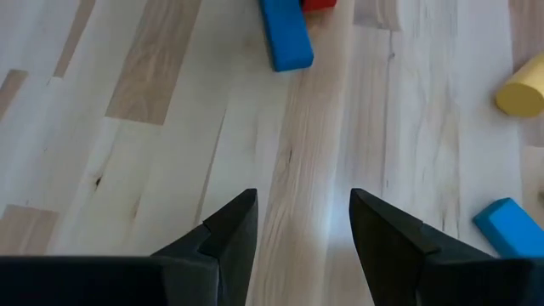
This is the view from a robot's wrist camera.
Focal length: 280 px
Which is nearer the gripper: the grainy-faced yellow block @ (520, 96), or the blue block @ (290, 43)?

The blue block, it's closer.

